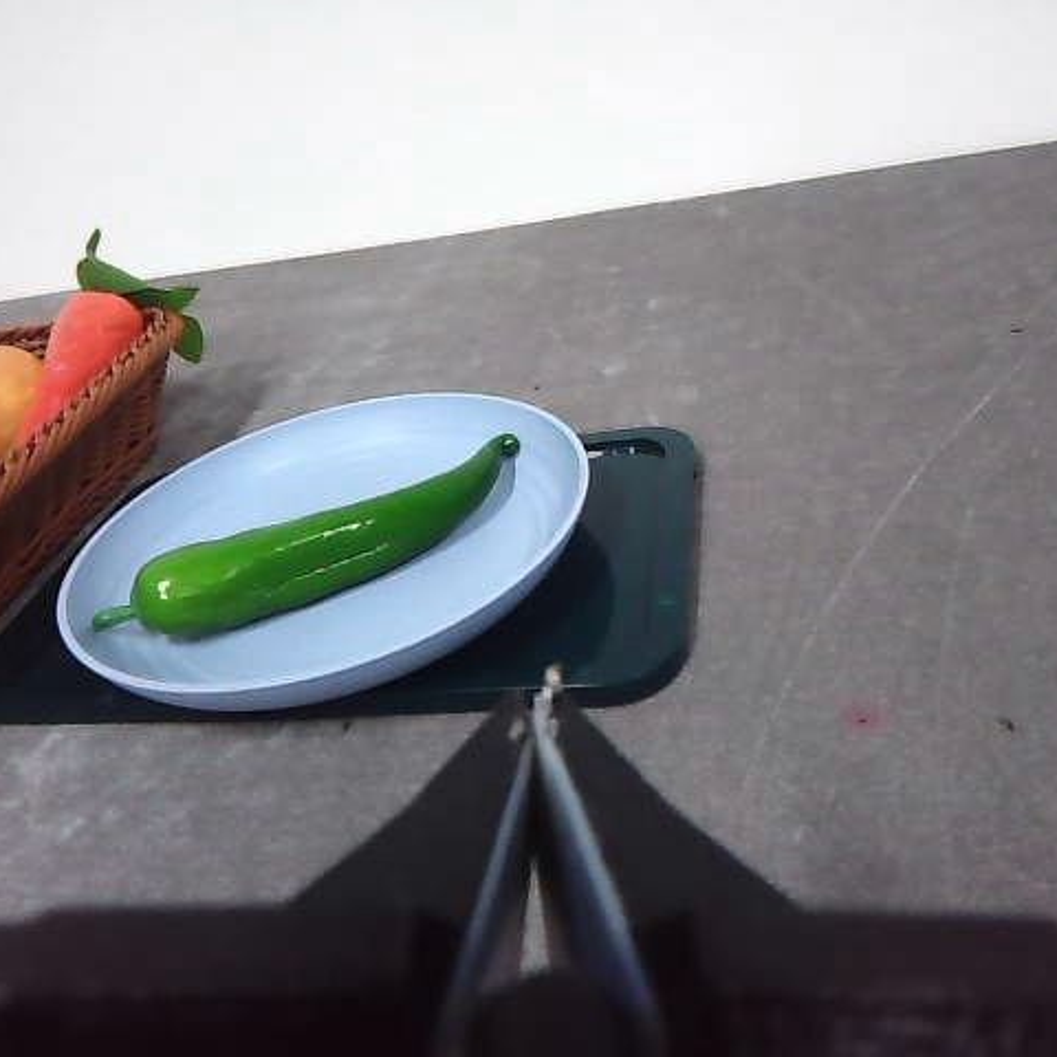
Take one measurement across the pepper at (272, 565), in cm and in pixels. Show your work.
Physical size ≈ 15.0 cm
Edge pixels: (96, 627), (489, 490)
Apparent size = √((489 - 96)² + (627 - 490)²) = 416 px
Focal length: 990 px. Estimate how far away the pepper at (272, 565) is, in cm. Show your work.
Depth = focal length · physical size / apparent size = 990 · 15.0 / 416 = 35.7 cm
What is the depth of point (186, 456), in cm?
51.1
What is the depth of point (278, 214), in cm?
76.0
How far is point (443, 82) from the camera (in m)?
0.689
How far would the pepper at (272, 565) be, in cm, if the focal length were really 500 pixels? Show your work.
Depth = focal length · physical size / apparent size = 500 · 15.0 / 416 = 18.0 cm
